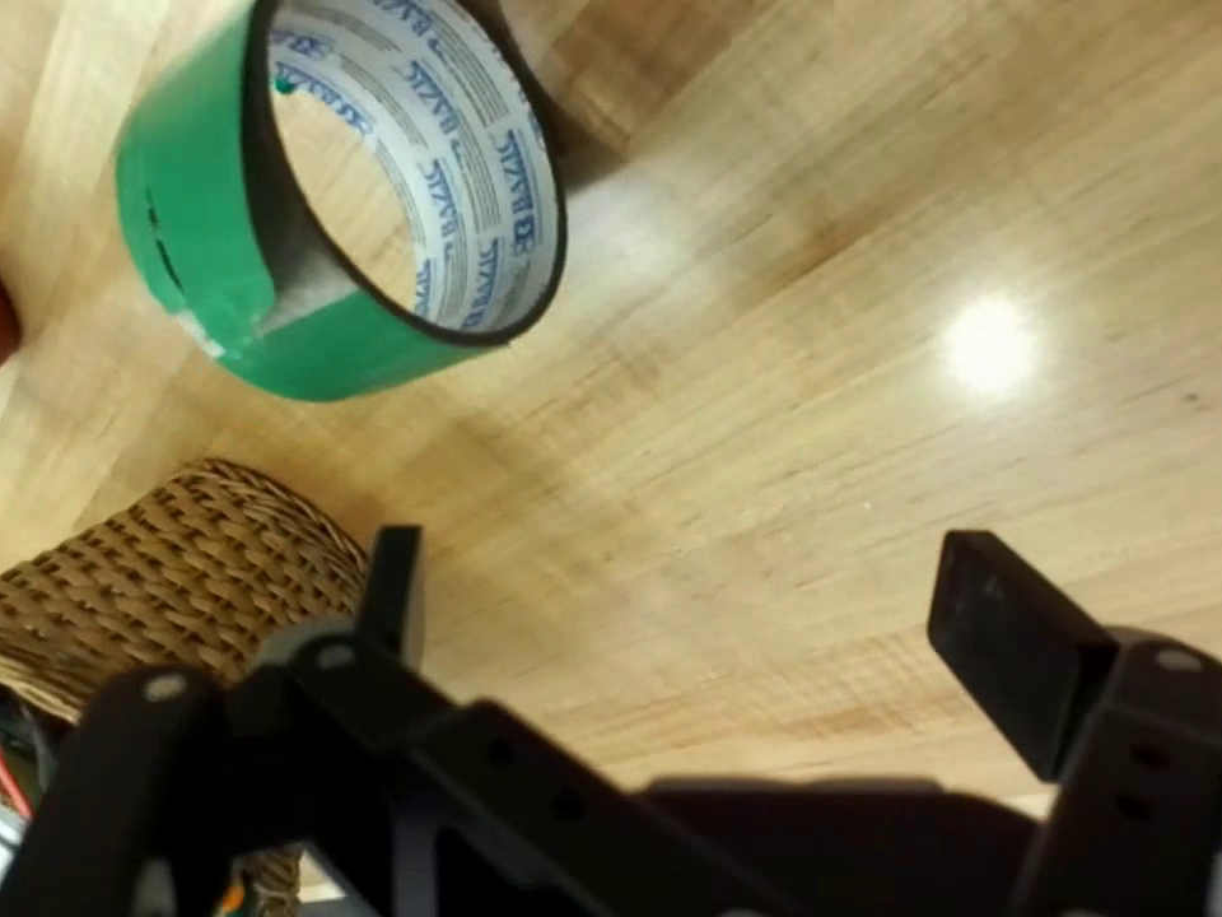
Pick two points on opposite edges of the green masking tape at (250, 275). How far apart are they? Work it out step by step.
Real size ≈ 9.5 cm
Opposite edges: (132, 255), (540, 123)
Size in pixels = √((540 - 132)² + (255 - 123)²) = 429 px
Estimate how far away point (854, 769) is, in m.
0.326
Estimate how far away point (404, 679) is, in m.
0.109
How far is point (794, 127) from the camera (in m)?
0.197
